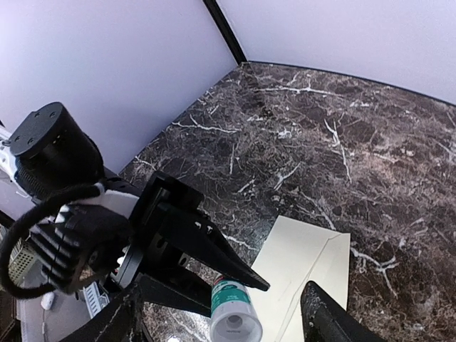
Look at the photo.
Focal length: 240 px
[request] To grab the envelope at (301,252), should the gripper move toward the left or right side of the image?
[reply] Right.
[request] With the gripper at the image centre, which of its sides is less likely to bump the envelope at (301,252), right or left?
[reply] Left.
